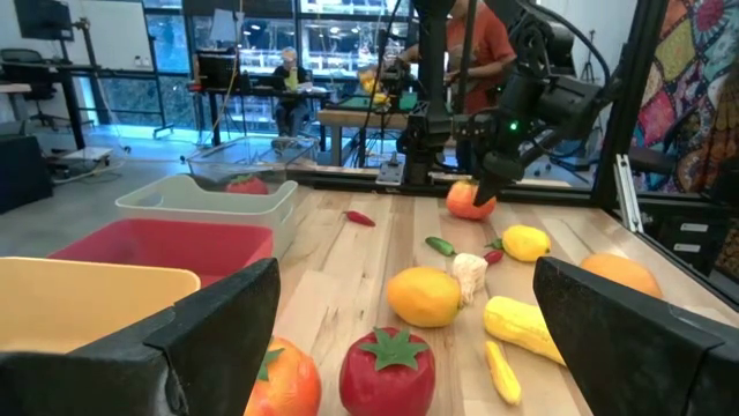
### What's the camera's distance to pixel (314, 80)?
I'd say 153.8 inches.

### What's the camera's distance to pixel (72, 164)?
I'd say 141.6 inches.

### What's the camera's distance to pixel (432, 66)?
I'd say 26.4 inches.

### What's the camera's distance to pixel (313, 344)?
I'd say 13.5 inches.

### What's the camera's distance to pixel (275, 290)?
I'd say 4.1 inches.

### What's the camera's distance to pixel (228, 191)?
I'd say 21.8 inches.

